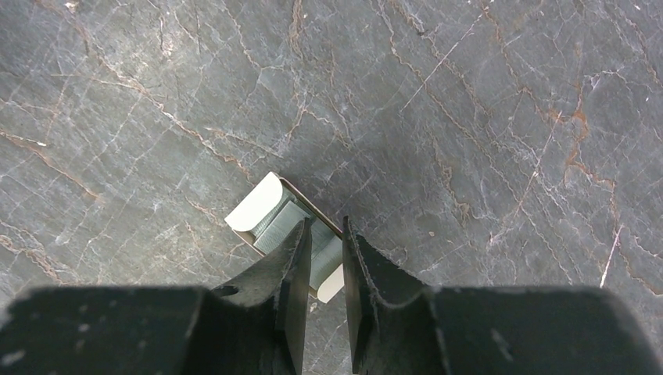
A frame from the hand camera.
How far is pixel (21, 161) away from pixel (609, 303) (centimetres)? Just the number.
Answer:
18.8
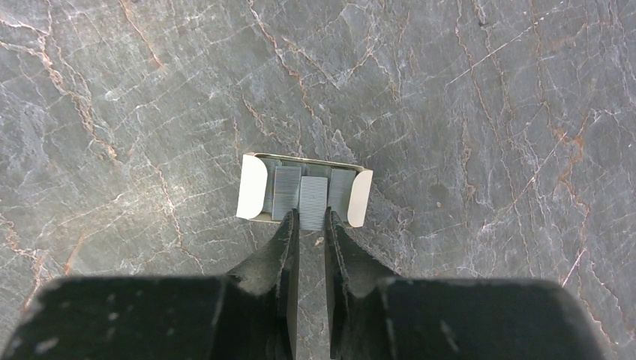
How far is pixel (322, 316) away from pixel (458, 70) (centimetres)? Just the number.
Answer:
15.8
